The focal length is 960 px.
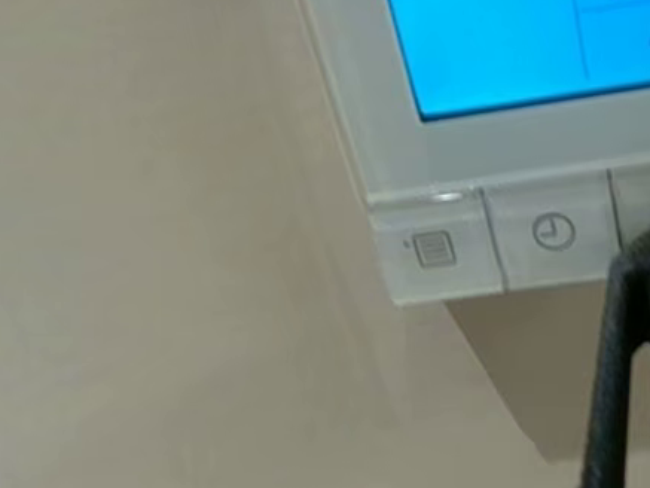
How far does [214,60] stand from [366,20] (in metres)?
0.03

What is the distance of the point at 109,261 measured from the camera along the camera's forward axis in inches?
6.12

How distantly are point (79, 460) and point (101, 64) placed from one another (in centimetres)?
7.2

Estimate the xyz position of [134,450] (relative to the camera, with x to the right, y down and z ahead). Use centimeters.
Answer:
(-3.1, 3.5, 17.3)

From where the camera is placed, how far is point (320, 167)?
13.9 cm

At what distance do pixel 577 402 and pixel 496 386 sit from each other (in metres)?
0.01

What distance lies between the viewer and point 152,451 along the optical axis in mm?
172

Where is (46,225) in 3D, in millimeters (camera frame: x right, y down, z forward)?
(-39, -2, 155)

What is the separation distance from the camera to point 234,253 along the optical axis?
0.490 feet

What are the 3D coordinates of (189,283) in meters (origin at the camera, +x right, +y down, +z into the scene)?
(-0.019, 0.006, 0.154)

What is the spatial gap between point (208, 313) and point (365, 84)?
5.6 cm

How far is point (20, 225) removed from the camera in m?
0.16

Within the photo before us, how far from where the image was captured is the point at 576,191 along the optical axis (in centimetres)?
11.3

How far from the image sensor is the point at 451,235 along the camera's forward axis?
119 mm

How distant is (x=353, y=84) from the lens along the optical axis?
0.11m

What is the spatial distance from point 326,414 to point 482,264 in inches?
1.99

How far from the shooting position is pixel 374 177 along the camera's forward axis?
11.8 centimetres
